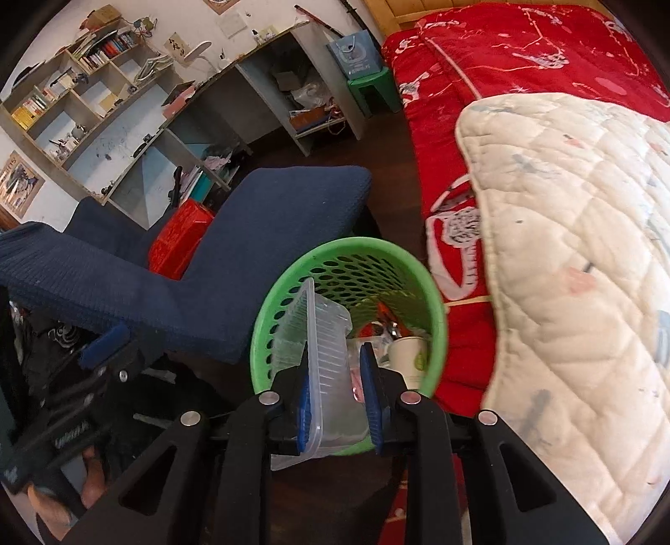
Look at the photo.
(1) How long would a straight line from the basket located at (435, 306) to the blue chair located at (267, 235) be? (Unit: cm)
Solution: 34.3 cm
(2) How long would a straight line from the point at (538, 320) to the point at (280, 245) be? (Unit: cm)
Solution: 39.8 cm
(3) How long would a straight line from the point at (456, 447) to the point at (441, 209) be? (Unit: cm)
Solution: 30.9 cm
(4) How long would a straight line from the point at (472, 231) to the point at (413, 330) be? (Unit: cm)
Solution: 25.3 cm
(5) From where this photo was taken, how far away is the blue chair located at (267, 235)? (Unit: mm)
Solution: 473 mm
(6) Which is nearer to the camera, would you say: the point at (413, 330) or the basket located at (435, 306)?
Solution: The basket located at (435, 306)
